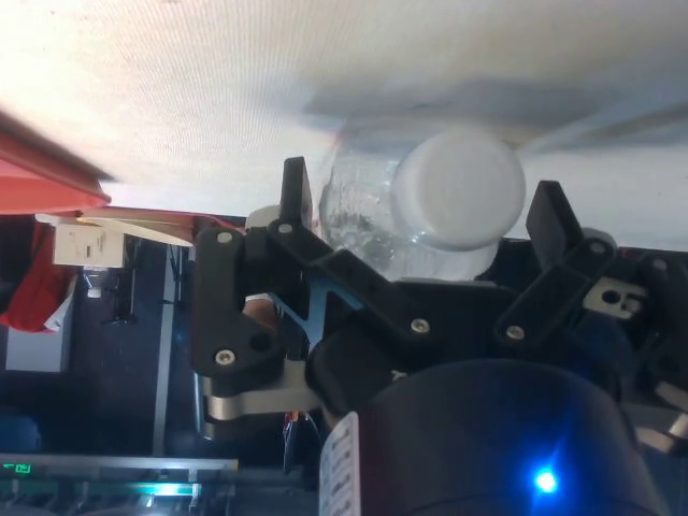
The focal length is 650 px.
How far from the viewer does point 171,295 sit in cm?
442.0

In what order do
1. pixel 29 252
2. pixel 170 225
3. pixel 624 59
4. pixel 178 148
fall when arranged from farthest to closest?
1. pixel 29 252
2. pixel 170 225
3. pixel 178 148
4. pixel 624 59

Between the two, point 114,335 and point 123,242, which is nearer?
point 123,242

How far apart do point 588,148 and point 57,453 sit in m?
4.730

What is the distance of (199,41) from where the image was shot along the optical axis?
0.161m

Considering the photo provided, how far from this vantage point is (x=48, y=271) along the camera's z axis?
2.525 m

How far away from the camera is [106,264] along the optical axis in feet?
5.014

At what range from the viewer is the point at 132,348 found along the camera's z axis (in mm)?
4401

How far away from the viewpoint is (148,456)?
4426mm

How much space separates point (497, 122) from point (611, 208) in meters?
0.253

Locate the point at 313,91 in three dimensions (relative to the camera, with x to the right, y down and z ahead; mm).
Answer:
(-10, -54, 199)

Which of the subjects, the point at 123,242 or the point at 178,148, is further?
the point at 123,242

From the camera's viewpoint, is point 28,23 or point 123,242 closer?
point 28,23

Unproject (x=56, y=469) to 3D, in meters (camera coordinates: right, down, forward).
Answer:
(-1.891, 1.305, 4.309)

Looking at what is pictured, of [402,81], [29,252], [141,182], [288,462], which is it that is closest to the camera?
[402,81]

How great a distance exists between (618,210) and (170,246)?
417.8 centimetres

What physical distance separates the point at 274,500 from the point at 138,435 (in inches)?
40.37

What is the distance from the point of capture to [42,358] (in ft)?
14.160

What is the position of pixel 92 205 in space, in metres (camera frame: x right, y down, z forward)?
(-0.184, -0.046, 0.479)

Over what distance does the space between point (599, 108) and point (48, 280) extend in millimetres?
2620

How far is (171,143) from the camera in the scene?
306 mm

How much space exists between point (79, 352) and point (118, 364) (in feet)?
0.877

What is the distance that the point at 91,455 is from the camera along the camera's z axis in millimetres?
4360
